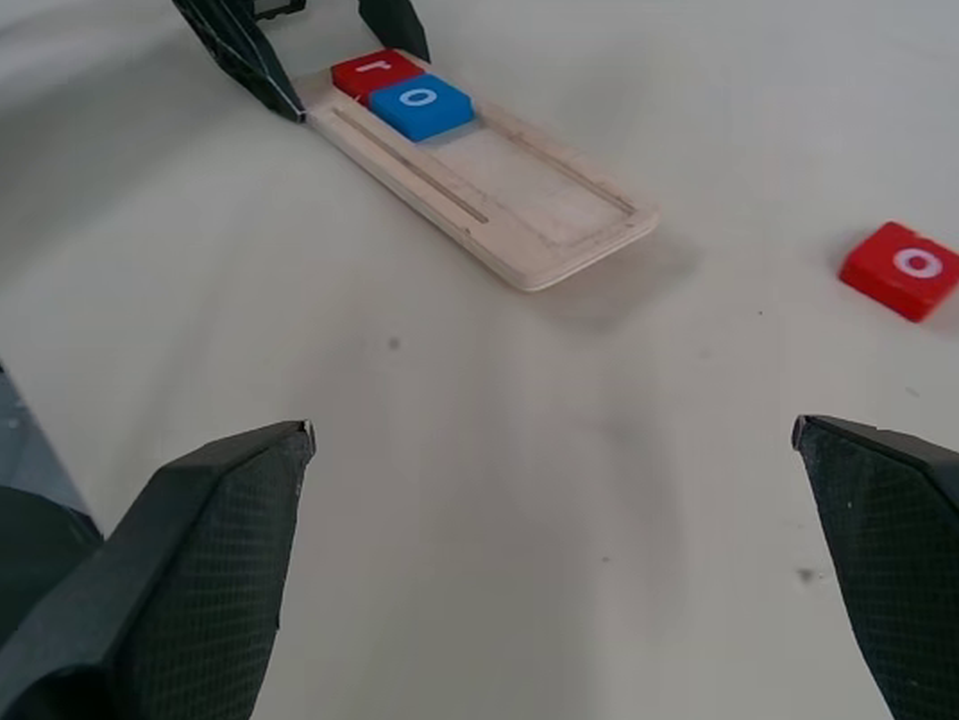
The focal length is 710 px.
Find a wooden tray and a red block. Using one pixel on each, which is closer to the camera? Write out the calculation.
Wooden tray: at (526, 205), depth ≈ 25.9 cm
Red block: at (900, 267), depth ≈ 22.9 cm
Depths: 22.9 < 25.9
Closer to the camera: red block
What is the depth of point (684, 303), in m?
0.233
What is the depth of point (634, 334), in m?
0.225
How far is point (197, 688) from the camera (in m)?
0.065
